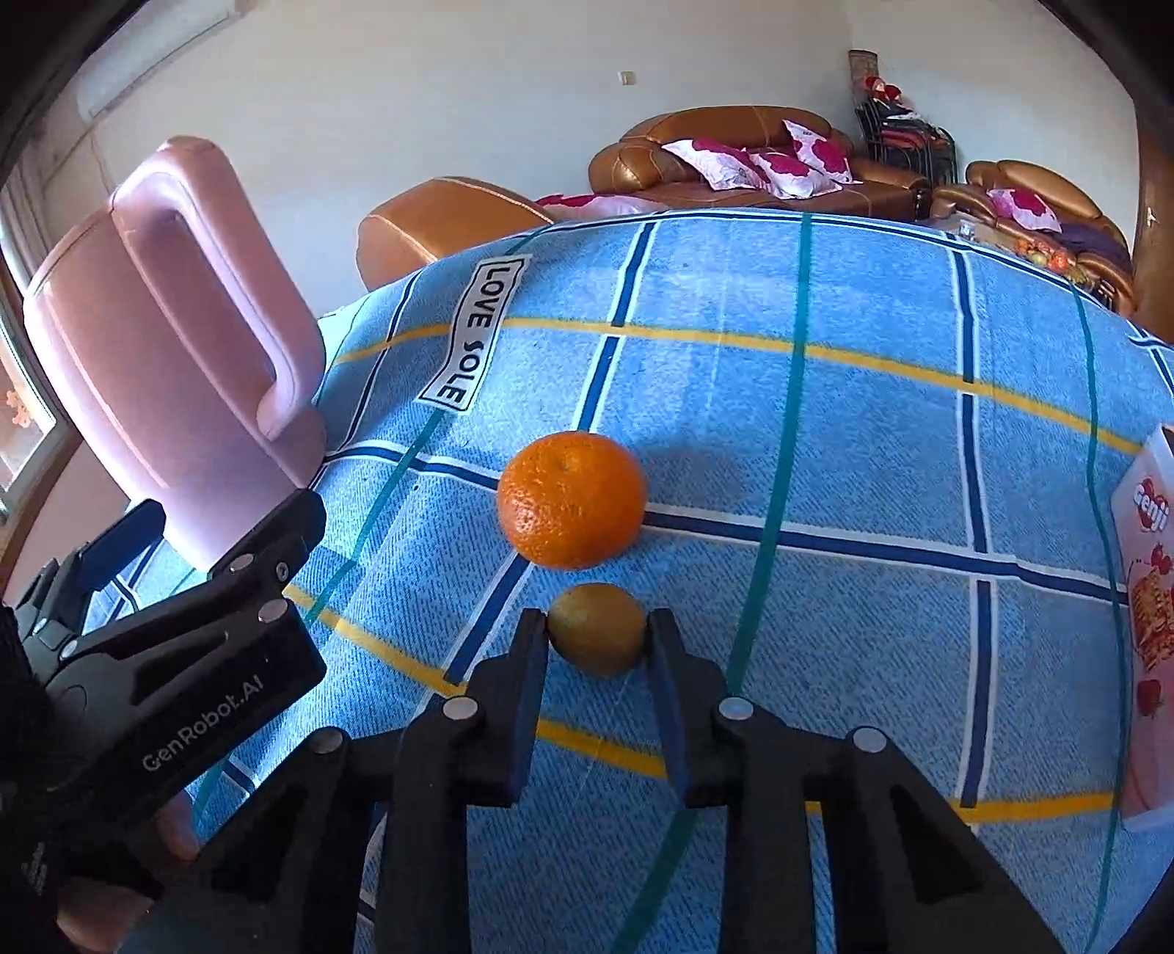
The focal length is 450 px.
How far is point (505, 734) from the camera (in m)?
0.072
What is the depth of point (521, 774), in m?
0.069
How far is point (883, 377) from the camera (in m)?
0.149
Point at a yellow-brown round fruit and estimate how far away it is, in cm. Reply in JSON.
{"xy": [593, 621], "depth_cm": 11.1}
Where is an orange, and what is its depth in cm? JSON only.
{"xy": [572, 488], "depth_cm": 13.0}
